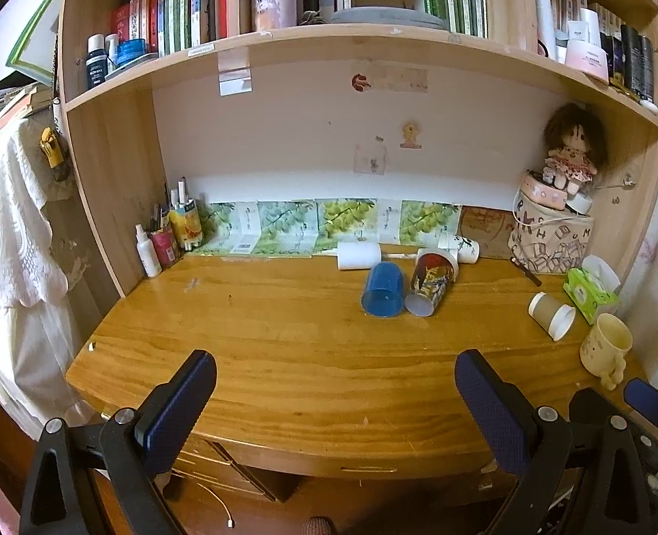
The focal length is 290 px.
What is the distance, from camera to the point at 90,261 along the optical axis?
1.645 feet

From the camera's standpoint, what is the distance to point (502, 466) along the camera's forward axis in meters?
0.059

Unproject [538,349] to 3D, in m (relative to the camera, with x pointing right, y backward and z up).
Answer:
(0.369, -0.406, -0.143)

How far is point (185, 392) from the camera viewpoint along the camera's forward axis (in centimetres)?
8.2

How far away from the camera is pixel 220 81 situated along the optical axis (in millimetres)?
549

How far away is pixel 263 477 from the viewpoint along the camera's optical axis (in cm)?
58.0

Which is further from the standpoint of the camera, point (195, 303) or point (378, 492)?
point (378, 492)

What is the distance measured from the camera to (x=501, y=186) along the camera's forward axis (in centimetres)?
62.1

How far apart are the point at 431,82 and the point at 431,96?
0.111 ft

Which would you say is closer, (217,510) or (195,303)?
(195,303)

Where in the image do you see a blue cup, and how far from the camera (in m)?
[384,290], 0.479 m

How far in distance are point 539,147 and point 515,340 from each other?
0.481m

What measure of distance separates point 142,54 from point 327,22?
363 mm

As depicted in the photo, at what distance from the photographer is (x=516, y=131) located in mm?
537

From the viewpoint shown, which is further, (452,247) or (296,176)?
(296,176)

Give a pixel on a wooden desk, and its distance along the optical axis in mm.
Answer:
(284, 332), 479 mm

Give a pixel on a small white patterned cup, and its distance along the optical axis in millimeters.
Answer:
(463, 248), 593 millimeters

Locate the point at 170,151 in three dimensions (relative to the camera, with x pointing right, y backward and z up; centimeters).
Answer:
(-42.1, -65.3, 30.9)

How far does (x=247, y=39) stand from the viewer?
0.894 feet

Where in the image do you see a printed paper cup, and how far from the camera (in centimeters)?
(431, 284), 47.8 centimeters

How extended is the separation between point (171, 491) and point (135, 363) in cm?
78.3
